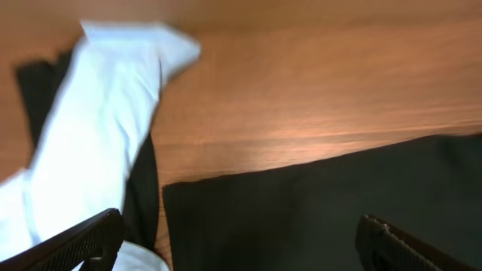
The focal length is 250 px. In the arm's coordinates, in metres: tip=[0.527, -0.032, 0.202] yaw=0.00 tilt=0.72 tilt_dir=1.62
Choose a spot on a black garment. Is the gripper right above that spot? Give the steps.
Black garment: at (41, 74)
Spot straight below the gripper: (247, 208)
Gap right in the image ≈ -0.278 m
Gap up in the image ≈ 0.168 m
Image right, in the arm's axes = (cos(yaw), sin(yaw)) = (cos(0.00), sin(0.00)) = (1.000, 0.000)
Image up, in the arm's axes = (-sin(yaw), cos(yaw)) = (0.000, 1.000)
Move = gap right × image right + gap up × image up = -0.278 × (1.000, 0.000) + 0.168 × (0.000, 1.000) = (-0.278, 0.168) m
Target = tip + move = (0.527, -0.032) + (-0.278, 0.168) = (0.249, 0.136) m
Distance to move = √((-0.278)² + 0.168²) = 0.325 m
Lined up (within 0.02 m)? 0.325 ≥ 0.02, so no
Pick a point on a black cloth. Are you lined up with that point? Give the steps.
Black cloth: at (266, 220)
Spot straight below the gripper: (247, 208)
Gap right in the image ≈ 0.022 m
Gap up in the image ≈ -0.013 m
Image right, in the arm's axes = (cos(yaw), sin(yaw)) = (cos(0.00), sin(0.00)) = (1.000, 0.000)
Image up, in the arm's axes = (-sin(yaw), cos(yaw)) = (0.000, 1.000)
Move = gap right × image right + gap up × image up = 0.022 × (1.000, 0.000) + (-0.013) × (0.000, 1.000) = (0.022, -0.013) m
Target = tip + move = (0.527, -0.032) + (0.022, -0.013) = (0.549, -0.045) m
Distance to move = √(0.022² + (-0.013)²) = 0.026 m
Lined up (within 0.02 m)? 0.026 ≥ 0.02, so no
